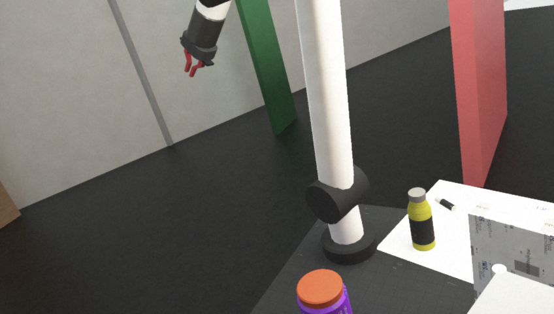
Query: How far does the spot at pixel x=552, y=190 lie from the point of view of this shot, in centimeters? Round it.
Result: It's 205 centimetres away.
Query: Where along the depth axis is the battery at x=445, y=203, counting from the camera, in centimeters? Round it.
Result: Close to 94 centimetres.
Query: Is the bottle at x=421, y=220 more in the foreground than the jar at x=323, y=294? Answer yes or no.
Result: No
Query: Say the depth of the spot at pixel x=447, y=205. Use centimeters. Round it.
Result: The depth is 93 centimetres.
